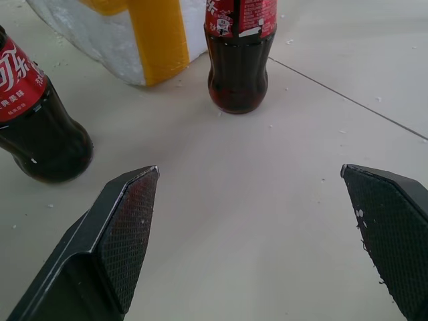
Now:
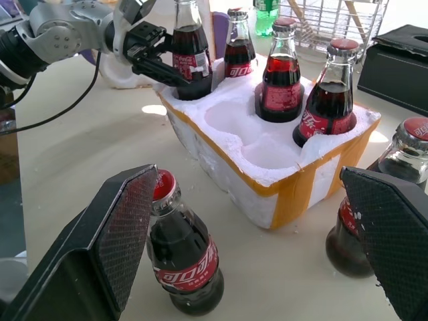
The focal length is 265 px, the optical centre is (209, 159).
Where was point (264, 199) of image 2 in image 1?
[113, 22]
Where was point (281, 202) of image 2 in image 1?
[142, 32]
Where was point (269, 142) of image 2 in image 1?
out of view
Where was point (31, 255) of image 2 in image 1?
out of view
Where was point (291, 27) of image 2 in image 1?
out of view
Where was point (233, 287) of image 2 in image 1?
[107, 147]
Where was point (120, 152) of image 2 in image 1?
out of view
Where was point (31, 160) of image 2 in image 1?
out of view
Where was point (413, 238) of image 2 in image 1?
on the gripper
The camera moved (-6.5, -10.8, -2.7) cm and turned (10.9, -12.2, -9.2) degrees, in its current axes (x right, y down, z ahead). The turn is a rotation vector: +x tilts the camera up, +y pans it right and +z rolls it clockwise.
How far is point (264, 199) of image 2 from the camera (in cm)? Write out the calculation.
In image 1: (113, 22)
Lens distortion: small
With the camera's turn undone = (113, 22) rotated by (-10.9, 12.2, 9.2) degrees = (194, 77)
Parallax in y = 77 - 199 = -122 px
Pixels from centre = 77 - 159 = -82 px
Depth = (focal length * move down - pixels from centre * move ahead) / parallax = (265 * (-10.8) - (-82) * (-2.7)) / (-122) = (-2862 - 221.4) / (-122) = -3083.4 / (-122) = 25.3 cm
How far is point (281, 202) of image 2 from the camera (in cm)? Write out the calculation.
In image 1: (142, 32)
Lens distortion: small
With the camera's turn undone = (142, 32) rotated by (-10.9, 12.2, 9.2) degrees = (218, 88)
Parallax in y = 88 - 202 = -114 px
Pixels from centre = 88 - 159 = -71 px
Depth = (focal length * move down - pixels from centre * move ahead) / parallax = (265 * (-10.8) - (-71) * (-2.7)) / (-114) = (-2862 - 191.7) / (-114) = -3053.7 / (-114) = 26.8 cm
